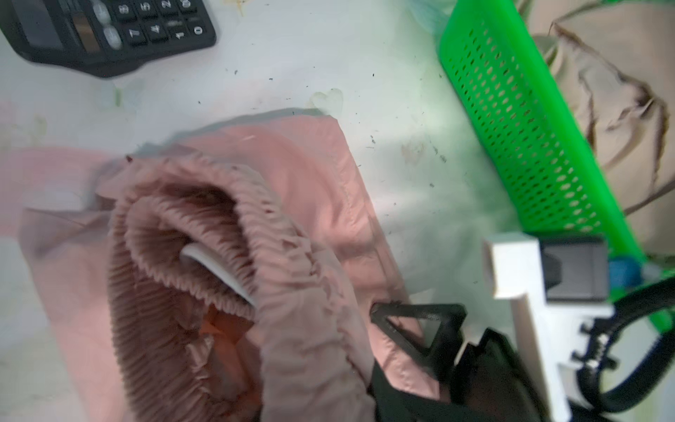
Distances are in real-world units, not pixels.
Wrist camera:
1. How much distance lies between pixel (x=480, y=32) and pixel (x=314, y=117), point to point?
About 162 millimetres
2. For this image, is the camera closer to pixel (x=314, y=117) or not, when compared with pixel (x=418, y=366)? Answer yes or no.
No
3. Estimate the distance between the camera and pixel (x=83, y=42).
About 189 millimetres
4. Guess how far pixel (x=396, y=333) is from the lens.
About 196 millimetres
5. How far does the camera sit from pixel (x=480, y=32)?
About 210 millimetres
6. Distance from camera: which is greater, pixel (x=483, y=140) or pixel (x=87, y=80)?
Pixel (x=483, y=140)
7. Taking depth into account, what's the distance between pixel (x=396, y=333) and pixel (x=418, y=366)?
About 32 millimetres
